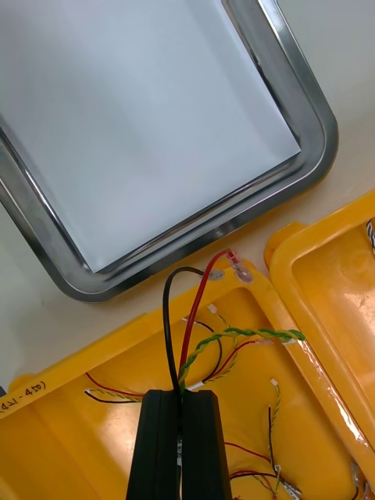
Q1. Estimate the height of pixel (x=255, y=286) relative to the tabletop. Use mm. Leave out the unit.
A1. 66

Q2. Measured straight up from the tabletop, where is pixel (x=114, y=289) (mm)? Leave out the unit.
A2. 31

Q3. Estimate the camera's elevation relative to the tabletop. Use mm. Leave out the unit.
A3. 274

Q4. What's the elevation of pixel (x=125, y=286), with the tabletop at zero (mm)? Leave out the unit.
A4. 31

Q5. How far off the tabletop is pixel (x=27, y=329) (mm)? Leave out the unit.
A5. 0

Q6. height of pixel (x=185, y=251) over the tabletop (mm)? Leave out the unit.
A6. 31

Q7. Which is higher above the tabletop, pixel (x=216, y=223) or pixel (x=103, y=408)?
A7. pixel (x=216, y=223)

